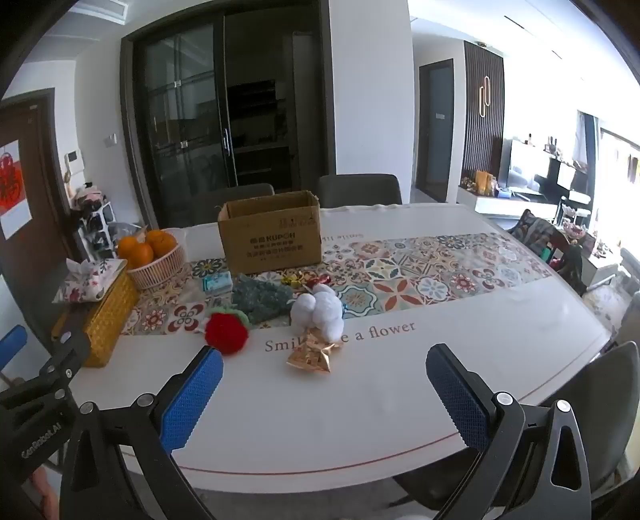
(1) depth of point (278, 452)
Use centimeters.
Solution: around 25.8 cm
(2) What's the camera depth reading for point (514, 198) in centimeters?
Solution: around 232.1 cm
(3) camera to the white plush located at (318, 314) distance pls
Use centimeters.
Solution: around 40.3 cm
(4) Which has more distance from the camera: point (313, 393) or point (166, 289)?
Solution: point (166, 289)
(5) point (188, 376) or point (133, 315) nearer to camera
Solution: point (188, 376)
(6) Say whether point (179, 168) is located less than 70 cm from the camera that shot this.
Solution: no
